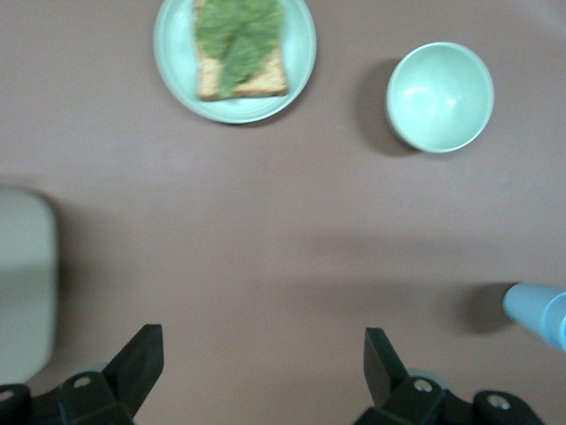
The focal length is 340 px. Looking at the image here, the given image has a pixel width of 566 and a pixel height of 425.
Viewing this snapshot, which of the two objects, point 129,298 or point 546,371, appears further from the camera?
point 546,371

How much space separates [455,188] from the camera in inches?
19.40

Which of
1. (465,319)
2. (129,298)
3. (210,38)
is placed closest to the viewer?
(210,38)

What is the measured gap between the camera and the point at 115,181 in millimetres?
457

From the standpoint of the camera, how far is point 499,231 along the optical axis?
19.77 inches

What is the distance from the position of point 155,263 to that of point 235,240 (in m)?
0.114

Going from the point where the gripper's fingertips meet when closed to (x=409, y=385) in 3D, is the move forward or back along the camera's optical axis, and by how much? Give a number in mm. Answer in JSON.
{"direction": "back", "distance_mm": 59}

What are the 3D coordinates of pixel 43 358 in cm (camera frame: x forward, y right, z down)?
(43.8, -31.2, 18.3)

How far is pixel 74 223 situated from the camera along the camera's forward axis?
456 mm

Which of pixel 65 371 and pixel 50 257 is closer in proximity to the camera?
pixel 50 257

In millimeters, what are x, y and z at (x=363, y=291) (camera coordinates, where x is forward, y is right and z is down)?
(493, 111, 108)

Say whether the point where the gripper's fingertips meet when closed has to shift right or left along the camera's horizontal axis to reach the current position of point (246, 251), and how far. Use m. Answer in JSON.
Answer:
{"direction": "left", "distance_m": 0.044}

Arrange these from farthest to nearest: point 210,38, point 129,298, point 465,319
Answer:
point 465,319, point 129,298, point 210,38

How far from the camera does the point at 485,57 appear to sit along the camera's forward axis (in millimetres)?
483

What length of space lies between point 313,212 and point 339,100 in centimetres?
15.9

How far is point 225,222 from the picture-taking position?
1.548ft

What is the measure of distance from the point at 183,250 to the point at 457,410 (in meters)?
0.416

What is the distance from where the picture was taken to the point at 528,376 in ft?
1.714

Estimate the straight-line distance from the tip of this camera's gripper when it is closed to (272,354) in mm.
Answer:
352

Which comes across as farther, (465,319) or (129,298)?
(465,319)

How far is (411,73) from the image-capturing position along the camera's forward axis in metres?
0.449

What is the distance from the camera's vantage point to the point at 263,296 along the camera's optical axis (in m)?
0.482

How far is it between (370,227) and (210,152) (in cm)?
24.7

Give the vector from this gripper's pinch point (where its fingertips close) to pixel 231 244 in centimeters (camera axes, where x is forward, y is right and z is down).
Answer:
(31.0, -6.5, -2.3)

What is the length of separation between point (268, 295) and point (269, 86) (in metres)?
0.282

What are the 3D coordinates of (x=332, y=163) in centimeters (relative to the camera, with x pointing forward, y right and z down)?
(47.7, 6.6, -7.4)

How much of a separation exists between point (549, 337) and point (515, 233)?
151 mm
